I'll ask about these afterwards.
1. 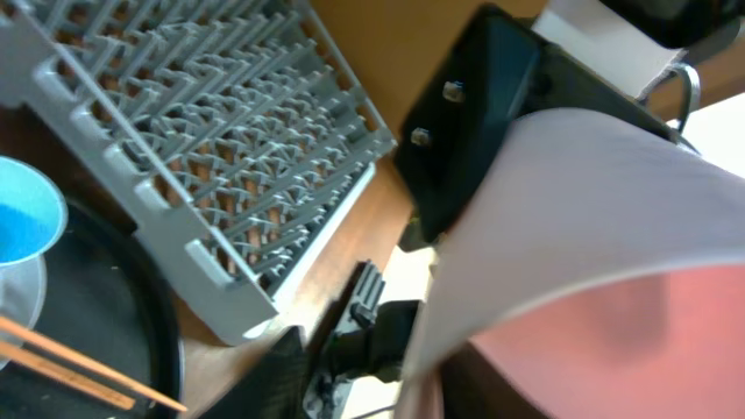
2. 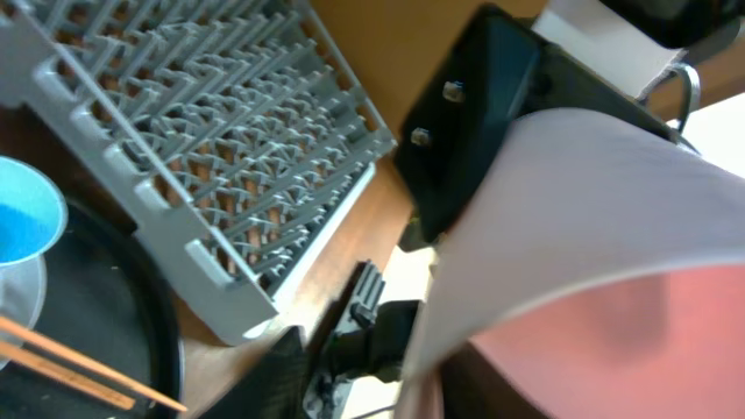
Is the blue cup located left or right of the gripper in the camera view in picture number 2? left
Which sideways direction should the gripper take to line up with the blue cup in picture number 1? left
